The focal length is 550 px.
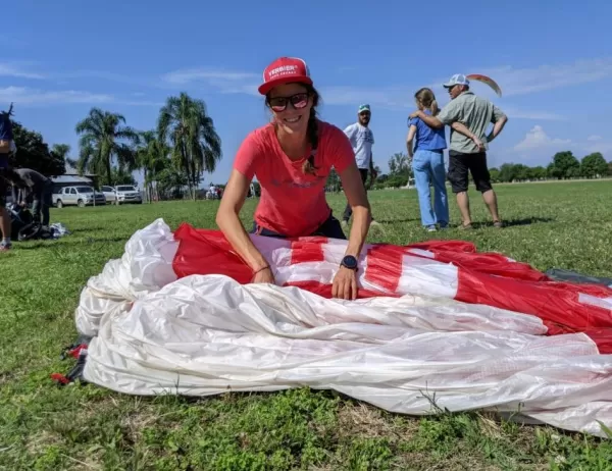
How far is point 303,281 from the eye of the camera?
294 centimetres

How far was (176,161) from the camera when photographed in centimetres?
5088

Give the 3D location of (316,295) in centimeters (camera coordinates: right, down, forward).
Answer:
(5, 29, 272)

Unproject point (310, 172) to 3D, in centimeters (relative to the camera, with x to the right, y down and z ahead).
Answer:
(3, -37, 324)

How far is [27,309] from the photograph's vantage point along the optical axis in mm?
3939

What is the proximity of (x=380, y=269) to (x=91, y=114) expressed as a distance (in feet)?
181

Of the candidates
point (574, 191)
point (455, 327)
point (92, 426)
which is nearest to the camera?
point (92, 426)

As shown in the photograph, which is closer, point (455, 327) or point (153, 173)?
point (455, 327)

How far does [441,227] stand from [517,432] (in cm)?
582

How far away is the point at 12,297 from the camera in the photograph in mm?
4391

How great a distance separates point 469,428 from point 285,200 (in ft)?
5.93

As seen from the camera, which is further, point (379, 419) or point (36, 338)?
point (36, 338)

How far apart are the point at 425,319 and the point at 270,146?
1.33 metres

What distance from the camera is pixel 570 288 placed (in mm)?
2898

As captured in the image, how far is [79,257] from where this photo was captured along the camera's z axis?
6426 millimetres

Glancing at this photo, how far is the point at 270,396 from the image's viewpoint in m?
2.30

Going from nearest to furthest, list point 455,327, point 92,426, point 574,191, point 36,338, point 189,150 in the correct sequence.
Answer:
point 92,426
point 455,327
point 36,338
point 574,191
point 189,150

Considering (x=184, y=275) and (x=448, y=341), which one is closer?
(x=448, y=341)

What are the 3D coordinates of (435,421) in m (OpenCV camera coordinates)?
(0.48, 0.69, 2.06)

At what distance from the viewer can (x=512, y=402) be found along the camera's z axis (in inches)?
80.7

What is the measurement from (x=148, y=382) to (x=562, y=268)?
11.1ft

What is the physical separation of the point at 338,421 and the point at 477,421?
0.52 meters

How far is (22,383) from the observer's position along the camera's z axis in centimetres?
256
